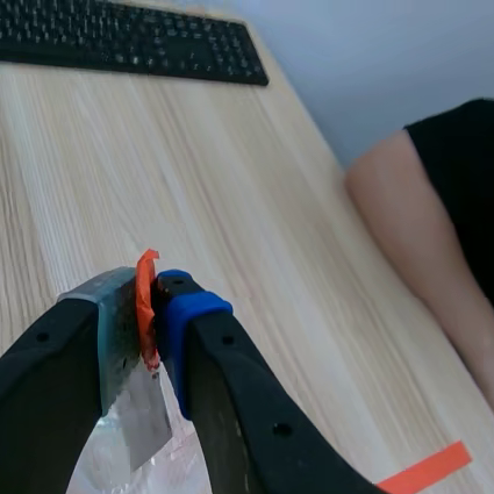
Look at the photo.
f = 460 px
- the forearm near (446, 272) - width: 7.0 centimeters.
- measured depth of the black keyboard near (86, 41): 52.5 centimeters.
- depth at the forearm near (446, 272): 49.4 centimeters.
